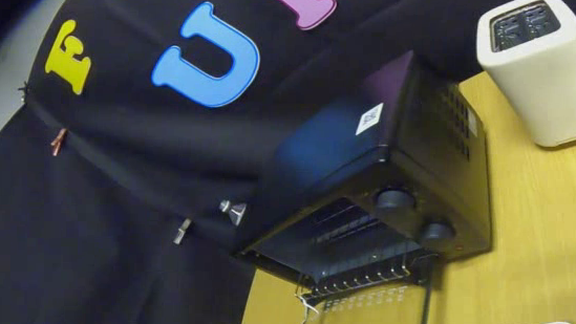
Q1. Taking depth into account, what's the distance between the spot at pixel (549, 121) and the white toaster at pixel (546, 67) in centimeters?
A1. 8.4 centimetres.

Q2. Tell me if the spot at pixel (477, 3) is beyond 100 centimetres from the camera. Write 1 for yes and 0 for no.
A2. 0

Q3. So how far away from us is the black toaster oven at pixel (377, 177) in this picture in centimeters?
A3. 27.9 centimetres.

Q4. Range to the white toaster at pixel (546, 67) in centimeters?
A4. 25.5 centimetres.

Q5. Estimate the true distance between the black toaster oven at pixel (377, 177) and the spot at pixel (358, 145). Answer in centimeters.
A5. 5.1 centimetres.

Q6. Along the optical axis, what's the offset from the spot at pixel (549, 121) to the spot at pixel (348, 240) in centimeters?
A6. 21.3 centimetres.

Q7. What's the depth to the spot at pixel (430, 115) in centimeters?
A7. 34.2 centimetres.

